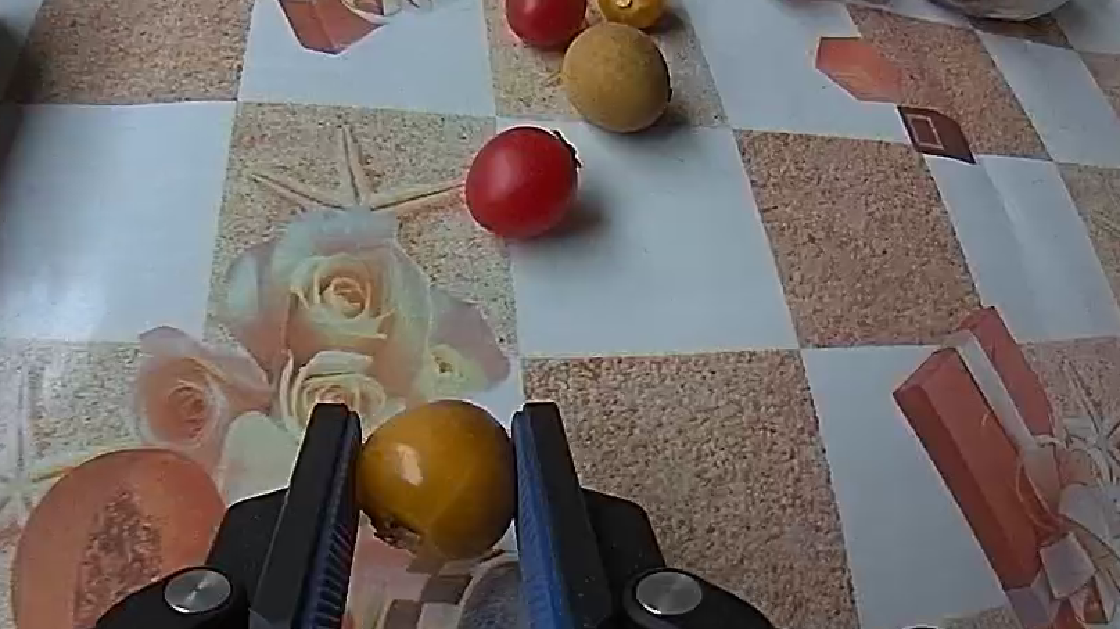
- I'm curious, is the red tomato seen at (523, 182) narrower than 40 mm?
- Yes.
- the spot where the red tomato seen at (523, 182) is: what camera-relative move (left/right, up/down, forward/back) gets the brown round fruit seen at (617, 78) there?
- Left by 24 mm, down by 25 mm, back by 19 mm.
